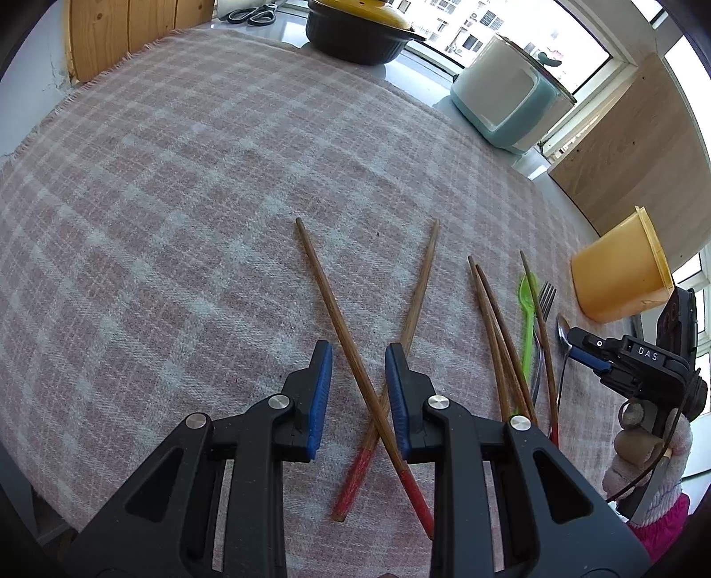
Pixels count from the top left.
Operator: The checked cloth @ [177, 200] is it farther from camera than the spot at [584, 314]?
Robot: no
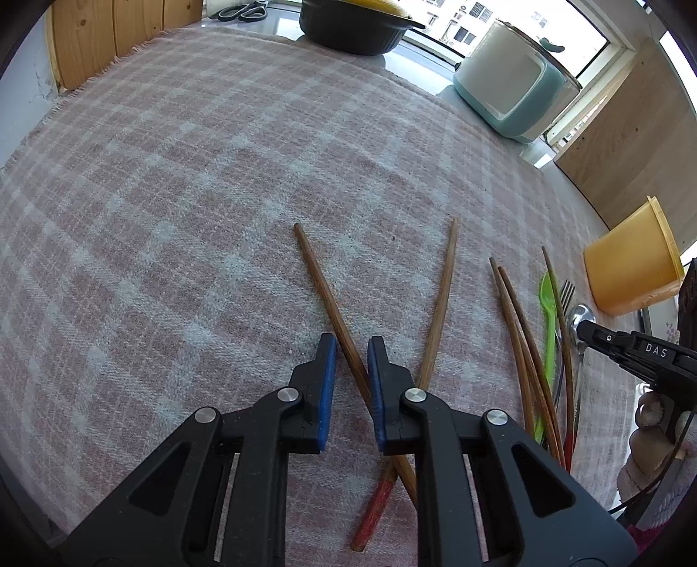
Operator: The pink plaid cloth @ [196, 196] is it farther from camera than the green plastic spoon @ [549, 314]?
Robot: no
